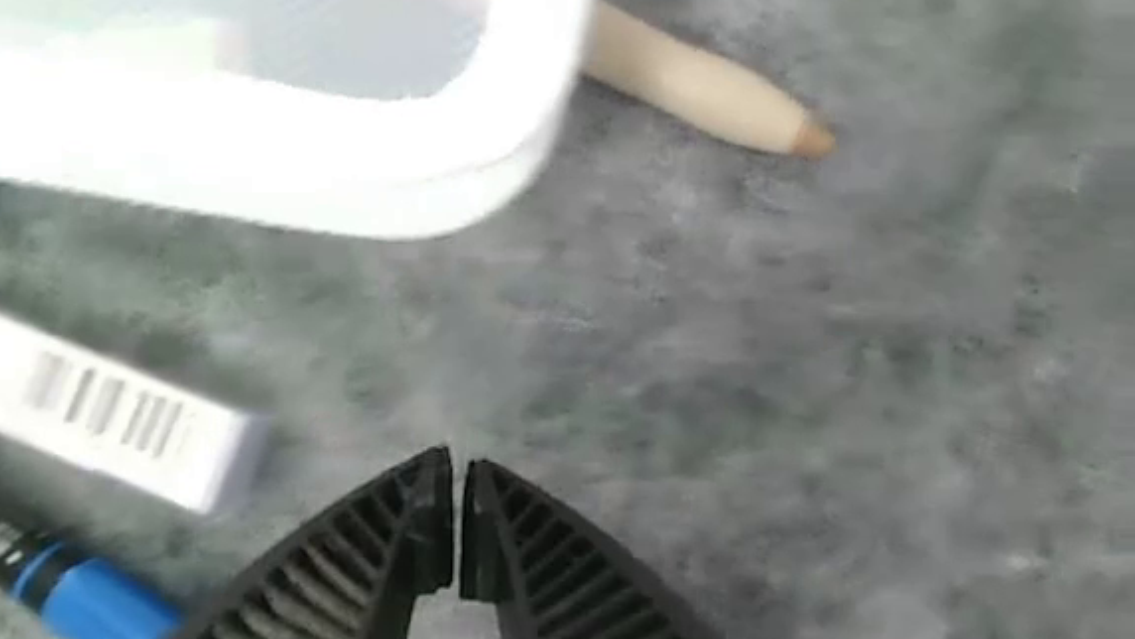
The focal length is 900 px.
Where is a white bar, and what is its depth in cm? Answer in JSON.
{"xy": [72, 401], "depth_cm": 13.6}
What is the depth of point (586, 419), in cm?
13.8
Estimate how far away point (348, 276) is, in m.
0.145
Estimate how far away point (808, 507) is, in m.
0.132
